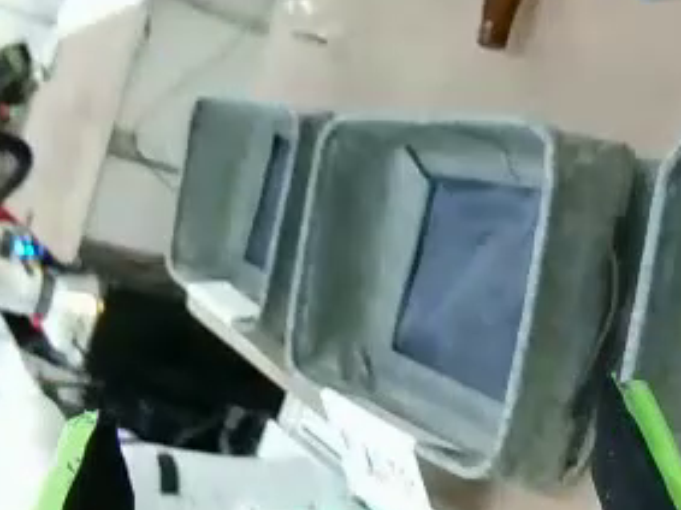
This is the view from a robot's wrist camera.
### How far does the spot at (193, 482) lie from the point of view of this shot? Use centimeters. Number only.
93.3

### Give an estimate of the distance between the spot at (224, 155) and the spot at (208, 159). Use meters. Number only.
0.020

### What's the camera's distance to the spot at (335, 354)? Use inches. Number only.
28.8

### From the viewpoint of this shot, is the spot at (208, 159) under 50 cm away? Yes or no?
No.

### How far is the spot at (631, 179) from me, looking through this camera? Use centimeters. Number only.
52.8

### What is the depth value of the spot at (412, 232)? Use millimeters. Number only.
742

